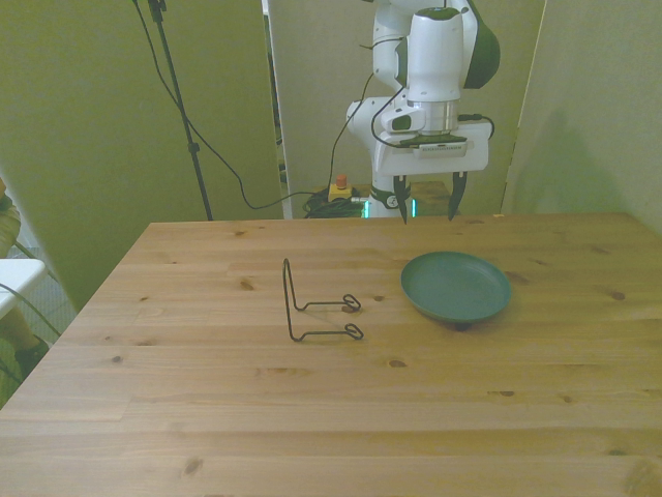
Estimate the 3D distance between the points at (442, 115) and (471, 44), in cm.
14.8
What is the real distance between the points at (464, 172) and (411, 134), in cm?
12.7
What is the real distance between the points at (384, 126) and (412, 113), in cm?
4.9
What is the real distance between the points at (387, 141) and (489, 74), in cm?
21.8
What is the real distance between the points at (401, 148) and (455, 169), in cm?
10.4
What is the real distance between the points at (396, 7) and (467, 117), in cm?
31.8
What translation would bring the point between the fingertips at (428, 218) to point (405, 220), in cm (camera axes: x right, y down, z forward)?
-4.6, 0.3, -1.1
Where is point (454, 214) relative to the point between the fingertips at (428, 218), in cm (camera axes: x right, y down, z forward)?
4.5, -0.7, -1.5
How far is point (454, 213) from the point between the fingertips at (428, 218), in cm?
4.8
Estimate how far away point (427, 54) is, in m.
0.608
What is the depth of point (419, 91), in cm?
64.3
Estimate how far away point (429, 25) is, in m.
0.595
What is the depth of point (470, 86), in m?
0.722
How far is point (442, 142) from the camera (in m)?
0.692
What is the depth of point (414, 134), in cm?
67.6
